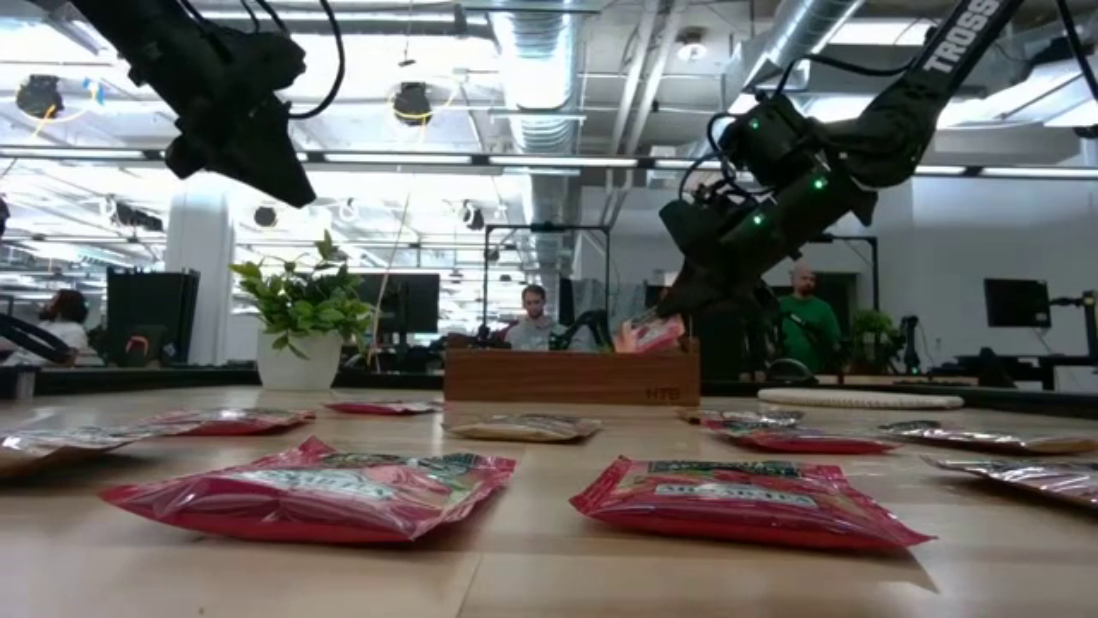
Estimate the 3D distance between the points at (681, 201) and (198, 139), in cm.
40.4
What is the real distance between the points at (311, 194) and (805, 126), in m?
0.446
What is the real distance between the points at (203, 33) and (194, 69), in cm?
3.2
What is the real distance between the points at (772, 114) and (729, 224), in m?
0.107
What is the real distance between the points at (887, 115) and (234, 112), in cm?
50.0
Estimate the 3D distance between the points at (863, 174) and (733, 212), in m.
0.112
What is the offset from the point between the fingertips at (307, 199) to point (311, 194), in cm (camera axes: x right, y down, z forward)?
0.6, -0.3, -0.8
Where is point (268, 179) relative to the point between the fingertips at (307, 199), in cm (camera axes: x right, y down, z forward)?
-2.8, -1.5, -1.2
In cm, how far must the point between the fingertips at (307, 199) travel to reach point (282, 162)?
4.0
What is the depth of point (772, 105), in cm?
53.0
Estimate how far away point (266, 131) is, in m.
0.442
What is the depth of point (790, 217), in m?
0.502
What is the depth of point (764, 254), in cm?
51.8
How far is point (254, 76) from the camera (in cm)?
36.9
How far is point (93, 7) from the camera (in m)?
0.381
